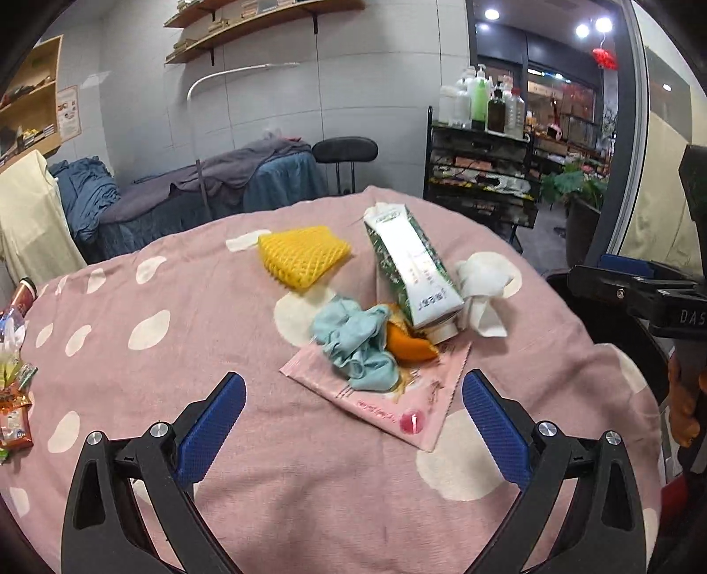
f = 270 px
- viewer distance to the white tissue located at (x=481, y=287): 206 millimeters
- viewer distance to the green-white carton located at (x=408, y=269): 225 millimeters
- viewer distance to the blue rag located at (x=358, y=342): 203 millimeters
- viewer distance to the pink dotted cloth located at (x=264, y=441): 154 millimeters
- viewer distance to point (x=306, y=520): 107 millimeters
